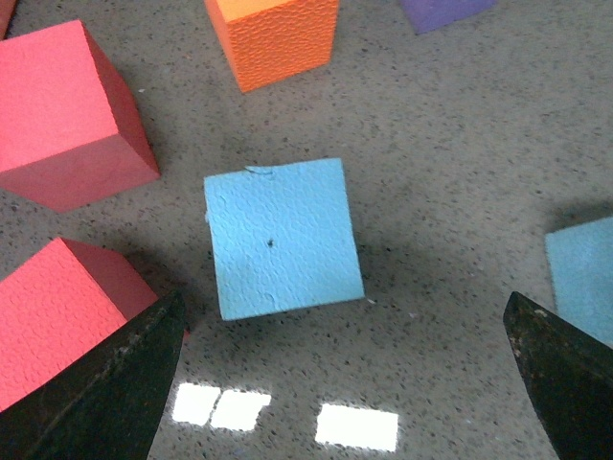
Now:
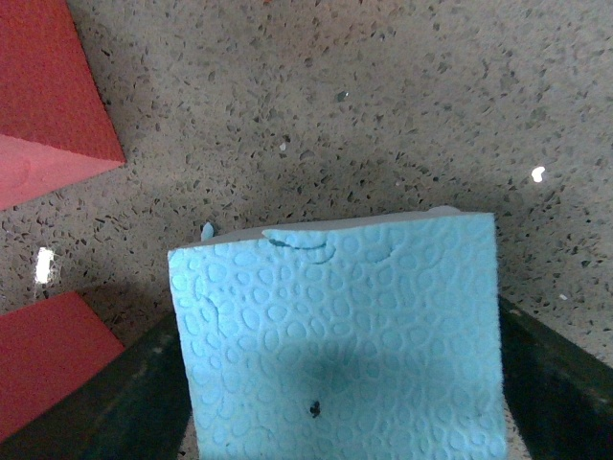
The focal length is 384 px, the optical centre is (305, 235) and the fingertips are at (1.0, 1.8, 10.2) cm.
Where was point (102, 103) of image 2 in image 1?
[148, 144]
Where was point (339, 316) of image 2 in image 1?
[279, 201]
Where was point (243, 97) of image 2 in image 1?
[230, 140]
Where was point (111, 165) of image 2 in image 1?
[153, 176]
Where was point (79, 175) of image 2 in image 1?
[134, 182]
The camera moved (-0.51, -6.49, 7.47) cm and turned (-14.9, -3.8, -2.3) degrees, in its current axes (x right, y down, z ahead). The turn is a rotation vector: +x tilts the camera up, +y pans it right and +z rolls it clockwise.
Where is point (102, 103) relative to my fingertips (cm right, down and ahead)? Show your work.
Match in image 1: (148, 144)
Lens distortion: small
With the camera's turn undone = (148, 144) rotated by (14.9, 3.8, 2.3) degrees = (169, 26)
Parallax in y = 26 − 103 = -77 px
Pixels from centre = 26 − 235 = -209 px
Depth = (focal length × move down − pixels from centre × move ahead) ÷ parallax = (384 × (-6.49) − (-209) × 7.47) ÷ (-77) = (-2492.16 − (-1561.23)) ÷ (-77) = -930.93 ÷ (-77) = 12.1 cm
Right of the camera = (x − centre x) × depth ÷ focal length = (102 − 305) × 12.1 ÷ 384 = -6.4 cm
Down from the camera = (y − centre y) × depth ÷ focal length = (103 − 235) × 12.1 ÷ 384 = -4.2 cm
From the fingertips = (right, down, depth) − fingertips = (-6.4, -4.2, 12.1) − (1.0, 1.8, 10.2) = (-7.4, -6.0, 1.9) cm
Is that point where the fingertips would close? no
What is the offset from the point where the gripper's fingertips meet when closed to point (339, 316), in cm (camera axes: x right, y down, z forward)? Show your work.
Match in image 1: (279, 201)
Lens distortion: small
With the camera's turn undone = (279, 201) rotated by (14.9, 3.8, 2.3) degrees = (307, 95)
Parallax in y = 95 − 316 = -221 px
Pixels from centre = 95 − 235 = -140 px
Depth = (focal length × move down − pixels from centre × move ahead) ÷ parallax = (384 × (-6.49) − (-140) × 7.47) ÷ (-221) = (-2492.16 − (-1045.8)) ÷ (-221) = -1446.36 ÷ (-221) = 6.5 cm
Right of the camera = (x − centre x) × depth ÷ focal length = (339 − 305) × 6.5 ÷ 384 = 0.6 cm
Down from the camera = (y − centre y) × depth ÷ focal length = (316 − 235) × 6.5 ÷ 384 = 1.4 cm
From the fingertips = (right, down, depth) − fingertips = (0.6, 1.4, 6.5) − (1.0, 1.8, 10.2) = (-0.4, -0.4, -3.7) cm
Is that point where the fingertips would close? no
